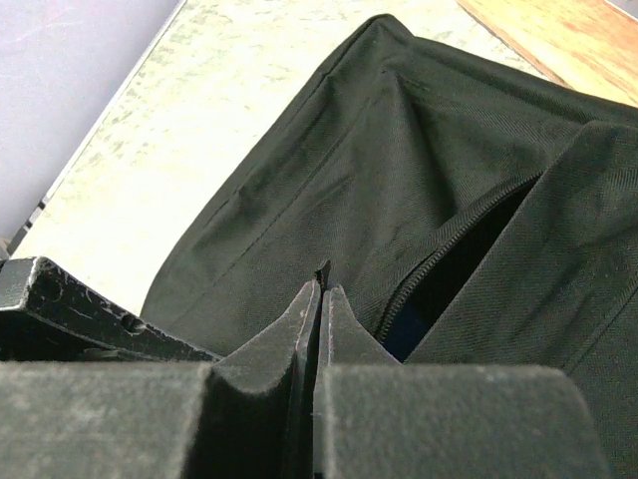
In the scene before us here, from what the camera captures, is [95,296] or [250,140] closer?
[95,296]

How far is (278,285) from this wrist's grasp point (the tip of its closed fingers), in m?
0.139

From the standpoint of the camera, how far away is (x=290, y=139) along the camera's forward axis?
0.312m

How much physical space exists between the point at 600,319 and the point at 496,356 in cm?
5.3

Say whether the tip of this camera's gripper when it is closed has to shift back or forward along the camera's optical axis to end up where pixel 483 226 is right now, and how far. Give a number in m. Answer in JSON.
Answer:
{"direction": "forward", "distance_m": 0.069}

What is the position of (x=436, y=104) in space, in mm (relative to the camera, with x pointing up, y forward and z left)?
(85, 269, -74)

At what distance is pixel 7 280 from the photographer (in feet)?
0.462

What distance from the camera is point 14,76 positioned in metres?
0.522

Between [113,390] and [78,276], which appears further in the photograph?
[78,276]

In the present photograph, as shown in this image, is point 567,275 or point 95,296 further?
point 567,275

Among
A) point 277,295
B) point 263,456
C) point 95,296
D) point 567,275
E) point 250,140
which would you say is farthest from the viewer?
point 250,140

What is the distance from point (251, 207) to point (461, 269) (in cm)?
16.1

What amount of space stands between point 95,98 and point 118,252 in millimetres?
257

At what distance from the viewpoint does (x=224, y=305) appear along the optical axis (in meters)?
0.298

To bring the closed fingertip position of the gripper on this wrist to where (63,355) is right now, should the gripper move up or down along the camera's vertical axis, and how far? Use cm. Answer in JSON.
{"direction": "down", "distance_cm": 2.2}

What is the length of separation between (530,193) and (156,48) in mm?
525

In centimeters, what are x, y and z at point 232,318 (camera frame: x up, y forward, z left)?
(-5.2, 29.0, 5.7)

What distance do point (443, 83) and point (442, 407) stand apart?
27.5 centimetres

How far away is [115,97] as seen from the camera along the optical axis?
580mm

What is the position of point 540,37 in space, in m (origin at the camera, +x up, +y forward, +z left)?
(0.159, 0.329, -0.175)

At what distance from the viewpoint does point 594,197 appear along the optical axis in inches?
8.02

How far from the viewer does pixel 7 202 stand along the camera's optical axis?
580 millimetres

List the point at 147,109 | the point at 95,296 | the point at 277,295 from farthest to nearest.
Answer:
1. the point at 147,109
2. the point at 277,295
3. the point at 95,296

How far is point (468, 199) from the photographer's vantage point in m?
0.245

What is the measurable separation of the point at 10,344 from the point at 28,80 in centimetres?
51.7

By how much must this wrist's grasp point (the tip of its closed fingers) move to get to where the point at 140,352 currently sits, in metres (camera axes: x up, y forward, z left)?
(-0.025, 0.020, 0.070)

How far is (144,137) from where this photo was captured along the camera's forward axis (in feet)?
1.689
